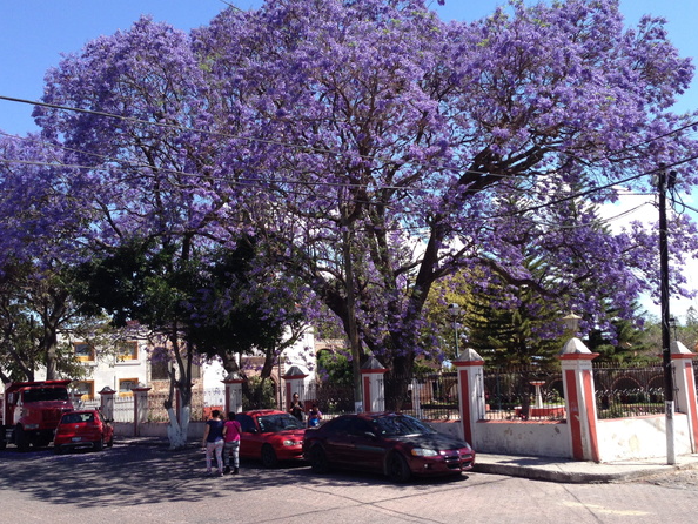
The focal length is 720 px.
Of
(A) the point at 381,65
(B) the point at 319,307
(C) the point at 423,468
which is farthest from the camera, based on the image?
(B) the point at 319,307

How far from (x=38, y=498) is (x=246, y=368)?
999 inches

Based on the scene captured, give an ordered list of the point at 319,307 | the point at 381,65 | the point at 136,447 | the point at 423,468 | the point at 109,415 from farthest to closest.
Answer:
1. the point at 109,415
2. the point at 136,447
3. the point at 319,307
4. the point at 381,65
5. the point at 423,468

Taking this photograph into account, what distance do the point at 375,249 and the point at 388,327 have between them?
84.6 inches

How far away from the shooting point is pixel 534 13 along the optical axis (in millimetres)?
17740

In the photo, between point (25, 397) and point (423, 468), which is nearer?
point (423, 468)

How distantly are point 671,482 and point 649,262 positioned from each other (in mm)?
6407

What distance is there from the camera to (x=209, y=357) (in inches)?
1032

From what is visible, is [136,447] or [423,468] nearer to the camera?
[423,468]

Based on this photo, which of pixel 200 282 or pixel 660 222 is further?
pixel 200 282

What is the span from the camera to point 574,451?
15533mm

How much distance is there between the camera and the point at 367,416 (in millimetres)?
15596

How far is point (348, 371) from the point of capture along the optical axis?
44.9 meters

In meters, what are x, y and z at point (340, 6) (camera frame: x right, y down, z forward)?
(-0.22, -6.48, 18.44)

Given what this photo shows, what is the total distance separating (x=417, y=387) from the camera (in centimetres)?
2028

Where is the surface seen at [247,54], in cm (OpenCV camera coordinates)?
(-279, -570, 2007)

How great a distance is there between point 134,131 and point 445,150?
989 cm

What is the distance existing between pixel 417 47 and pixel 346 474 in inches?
403

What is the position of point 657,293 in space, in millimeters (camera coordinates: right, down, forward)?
(7704, 777, 17840)

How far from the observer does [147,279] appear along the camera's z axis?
21.3 metres

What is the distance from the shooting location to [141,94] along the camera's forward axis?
21.8 meters

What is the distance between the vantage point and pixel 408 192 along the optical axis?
18360mm

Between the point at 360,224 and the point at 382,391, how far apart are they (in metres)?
4.75
